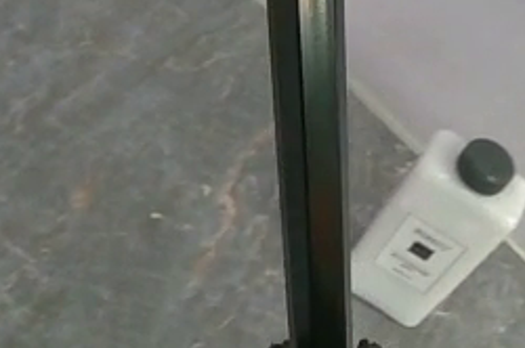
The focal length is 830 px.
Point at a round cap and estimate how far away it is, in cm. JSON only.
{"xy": [484, 164], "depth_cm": 50.7}
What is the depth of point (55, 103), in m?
0.63
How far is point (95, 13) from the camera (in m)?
0.69
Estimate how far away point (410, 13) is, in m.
0.71
